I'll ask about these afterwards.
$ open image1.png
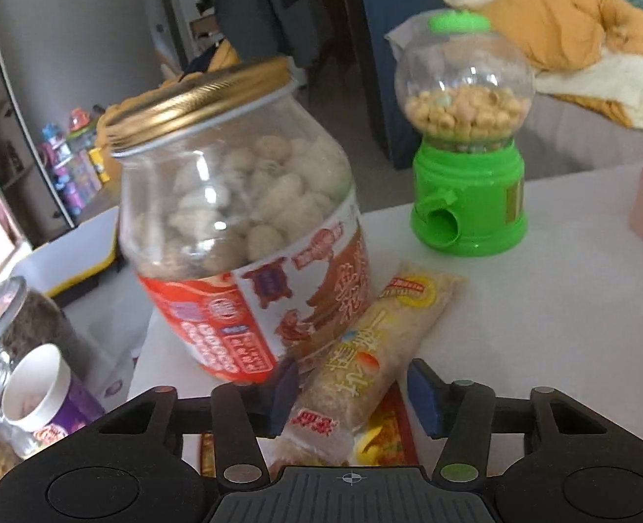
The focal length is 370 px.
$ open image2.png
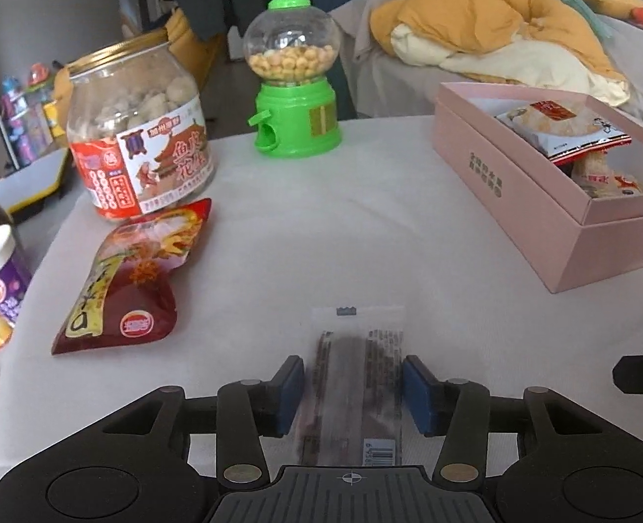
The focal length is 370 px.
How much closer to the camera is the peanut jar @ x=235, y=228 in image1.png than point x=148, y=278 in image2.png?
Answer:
6cm
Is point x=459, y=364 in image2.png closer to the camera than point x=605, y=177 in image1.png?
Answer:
yes
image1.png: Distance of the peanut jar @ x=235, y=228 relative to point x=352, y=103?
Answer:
253cm
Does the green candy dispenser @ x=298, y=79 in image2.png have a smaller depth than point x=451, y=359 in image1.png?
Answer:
no
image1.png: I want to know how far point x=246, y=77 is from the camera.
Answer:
13cm
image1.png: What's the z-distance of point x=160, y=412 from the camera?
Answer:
8cm
